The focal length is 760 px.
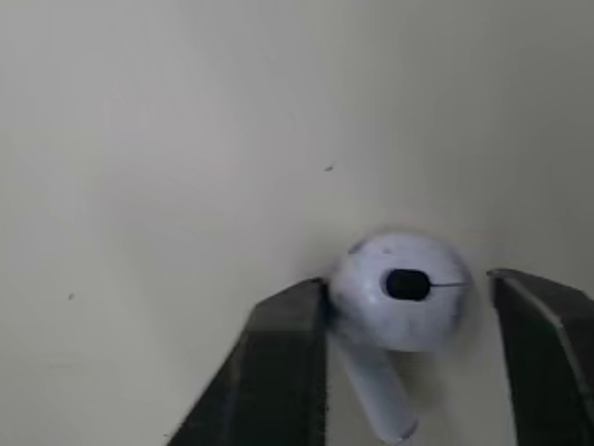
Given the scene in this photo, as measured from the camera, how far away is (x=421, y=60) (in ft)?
0.308

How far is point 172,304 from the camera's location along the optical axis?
10.7 cm

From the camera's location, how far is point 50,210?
0.104 metres

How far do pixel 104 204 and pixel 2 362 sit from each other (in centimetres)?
3.0

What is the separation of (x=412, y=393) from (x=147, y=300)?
3.9 cm

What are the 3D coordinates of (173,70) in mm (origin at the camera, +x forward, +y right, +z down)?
(97, -15, -19)

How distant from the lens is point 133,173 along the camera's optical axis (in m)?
0.101

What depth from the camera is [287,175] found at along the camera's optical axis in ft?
0.326

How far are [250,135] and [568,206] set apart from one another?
4.3 centimetres

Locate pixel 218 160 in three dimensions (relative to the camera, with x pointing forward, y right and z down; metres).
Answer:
(0.100, -0.010, -0.008)

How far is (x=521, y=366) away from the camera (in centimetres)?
8.3

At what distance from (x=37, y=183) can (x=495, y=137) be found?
0.200 feet

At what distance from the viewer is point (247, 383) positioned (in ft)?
0.240

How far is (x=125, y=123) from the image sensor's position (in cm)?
9.9

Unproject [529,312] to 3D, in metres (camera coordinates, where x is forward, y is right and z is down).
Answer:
(0.081, 0.026, 0.010)

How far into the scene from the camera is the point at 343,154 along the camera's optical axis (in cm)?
9.8

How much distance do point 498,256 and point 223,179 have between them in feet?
0.125

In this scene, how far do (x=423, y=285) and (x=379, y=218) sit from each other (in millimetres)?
11
